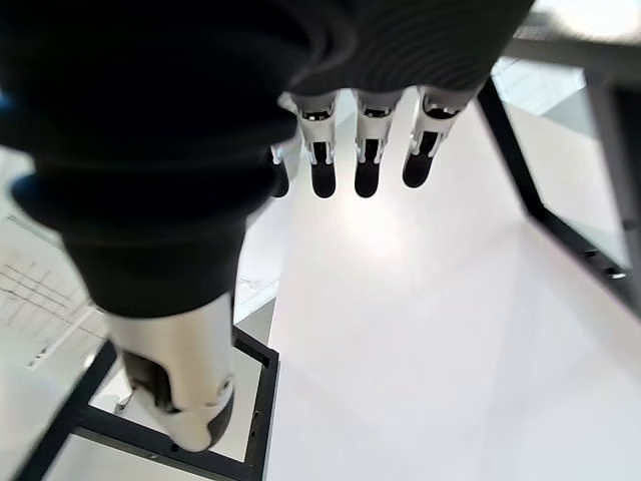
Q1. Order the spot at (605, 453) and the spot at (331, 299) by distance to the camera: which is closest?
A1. The spot at (605, 453)

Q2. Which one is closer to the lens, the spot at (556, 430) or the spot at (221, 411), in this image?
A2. The spot at (221, 411)

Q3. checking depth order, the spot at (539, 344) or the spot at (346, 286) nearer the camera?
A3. The spot at (539, 344)

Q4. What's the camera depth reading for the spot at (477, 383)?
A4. 36.5 centimetres

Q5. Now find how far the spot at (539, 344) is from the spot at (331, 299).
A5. 38.2 centimetres

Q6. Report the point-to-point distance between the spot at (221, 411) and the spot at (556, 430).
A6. 34.8 centimetres

